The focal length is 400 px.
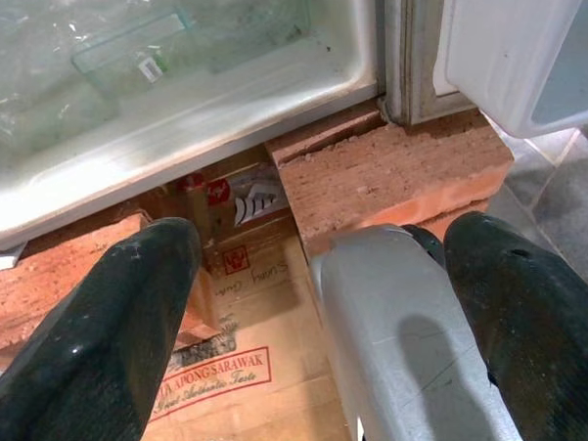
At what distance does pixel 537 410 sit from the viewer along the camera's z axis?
6.8 cm

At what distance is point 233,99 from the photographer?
1.267 feet

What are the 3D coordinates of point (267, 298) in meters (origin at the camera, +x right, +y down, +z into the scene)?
(-0.036, 0.106, 0.548)

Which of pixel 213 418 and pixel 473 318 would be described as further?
pixel 213 418

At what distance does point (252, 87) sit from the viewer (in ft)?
1.27

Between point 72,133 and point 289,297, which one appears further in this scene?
point 289,297

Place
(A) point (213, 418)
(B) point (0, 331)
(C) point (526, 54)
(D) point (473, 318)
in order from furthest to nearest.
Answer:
1. (A) point (213, 418)
2. (B) point (0, 331)
3. (C) point (526, 54)
4. (D) point (473, 318)

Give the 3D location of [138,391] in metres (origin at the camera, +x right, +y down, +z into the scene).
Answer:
(-0.026, 0.029, 0.068)

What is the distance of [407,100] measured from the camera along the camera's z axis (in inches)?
13.09

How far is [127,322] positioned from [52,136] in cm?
43.4

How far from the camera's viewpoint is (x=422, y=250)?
0.19 meters

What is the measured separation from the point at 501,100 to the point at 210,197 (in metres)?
0.48

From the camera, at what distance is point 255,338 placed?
0.53 meters

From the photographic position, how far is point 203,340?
54.1cm

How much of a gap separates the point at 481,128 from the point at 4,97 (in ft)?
1.46

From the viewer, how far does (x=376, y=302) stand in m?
0.16

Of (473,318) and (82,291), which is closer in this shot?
(82,291)

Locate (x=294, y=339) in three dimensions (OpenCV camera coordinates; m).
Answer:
(-0.001, 0.151, 0.514)

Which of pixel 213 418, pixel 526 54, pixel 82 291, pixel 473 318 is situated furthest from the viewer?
pixel 213 418

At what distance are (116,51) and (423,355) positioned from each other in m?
0.37

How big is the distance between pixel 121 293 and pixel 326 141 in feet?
1.17

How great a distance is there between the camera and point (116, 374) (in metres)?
0.06

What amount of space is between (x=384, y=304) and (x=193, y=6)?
325 mm
